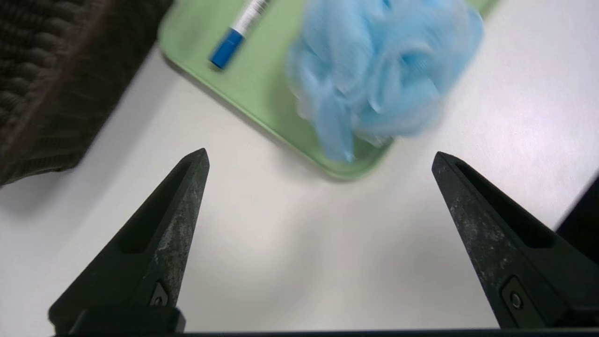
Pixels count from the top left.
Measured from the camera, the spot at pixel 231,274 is 28 cm away.
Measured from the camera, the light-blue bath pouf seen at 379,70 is 17 cm away.
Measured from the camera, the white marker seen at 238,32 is 29 cm away.
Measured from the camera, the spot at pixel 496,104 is 25 cm away.
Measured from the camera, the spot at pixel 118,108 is 33 cm away.
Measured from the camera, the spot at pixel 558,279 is 7 cm away.
